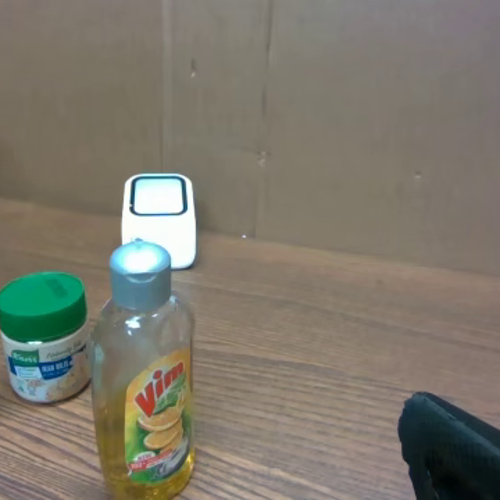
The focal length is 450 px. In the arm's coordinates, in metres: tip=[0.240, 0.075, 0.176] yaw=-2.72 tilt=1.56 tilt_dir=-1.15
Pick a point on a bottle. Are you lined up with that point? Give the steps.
Bottle: at (142, 335)
Where the gripper would land if lowered straight down: below the picture
Offset right in the picture: about -0.021 m
Offset up in the picture: about 0.116 m
Picture right, in the arm's axes = (cos(yaw), sin(yaw)) = (cos(-2.72), sin(-2.72)) = (-0.912, -0.409)
Picture up, in the arm's axes = (-sin(yaw), cos(yaw)) = (0.409, -0.912)
Move = offset right * picture right + offset up * picture up = -0.021 * (-0.912, -0.409) + 0.116 * (0.409, -0.912) = (0.067, -0.097) m
Goal = tip + move = (0.240, 0.075) + (0.067, -0.097) = (0.307, -0.022) m
Length of the move = sqrt(0.067^2 + (-0.097)^2) = 0.118 m
Lined up (within 0.02 m)? 0.118 >= 0.02, so no
